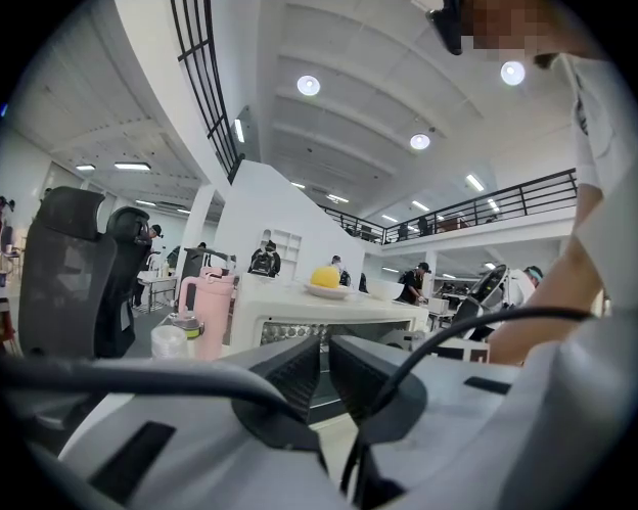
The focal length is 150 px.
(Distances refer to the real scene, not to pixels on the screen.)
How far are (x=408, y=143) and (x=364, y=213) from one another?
3.026 meters

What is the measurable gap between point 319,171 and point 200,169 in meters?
4.399

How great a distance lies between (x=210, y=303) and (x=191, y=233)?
9.881ft

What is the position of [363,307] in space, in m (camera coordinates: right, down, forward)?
(0.067, 0.079, 0.219)

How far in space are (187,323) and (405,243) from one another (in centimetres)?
532.7

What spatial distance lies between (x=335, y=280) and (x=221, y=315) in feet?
0.975

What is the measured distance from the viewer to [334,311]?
0.190 metres

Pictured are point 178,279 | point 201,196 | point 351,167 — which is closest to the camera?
point 178,279

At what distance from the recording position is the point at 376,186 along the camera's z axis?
5.556 m

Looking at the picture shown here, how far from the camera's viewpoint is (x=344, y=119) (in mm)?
3625

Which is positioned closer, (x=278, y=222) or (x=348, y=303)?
(x=348, y=303)

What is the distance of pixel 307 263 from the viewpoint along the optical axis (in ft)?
12.267

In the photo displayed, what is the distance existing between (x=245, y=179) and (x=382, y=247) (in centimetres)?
506.6

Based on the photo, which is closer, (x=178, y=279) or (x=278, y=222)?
(x=178, y=279)

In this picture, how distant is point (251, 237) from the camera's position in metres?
3.395

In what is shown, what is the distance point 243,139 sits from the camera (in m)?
3.843

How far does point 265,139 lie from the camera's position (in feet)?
13.722

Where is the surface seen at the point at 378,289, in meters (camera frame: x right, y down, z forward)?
(0.142, 0.082, 0.345)

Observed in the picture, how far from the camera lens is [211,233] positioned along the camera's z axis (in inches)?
138.99

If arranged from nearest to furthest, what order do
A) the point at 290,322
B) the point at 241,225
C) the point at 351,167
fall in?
1. the point at 290,322
2. the point at 241,225
3. the point at 351,167

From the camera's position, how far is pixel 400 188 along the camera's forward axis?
194.25 inches

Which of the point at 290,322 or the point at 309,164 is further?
the point at 309,164

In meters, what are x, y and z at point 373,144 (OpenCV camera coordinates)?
(1.753, -3.584, 4.199)
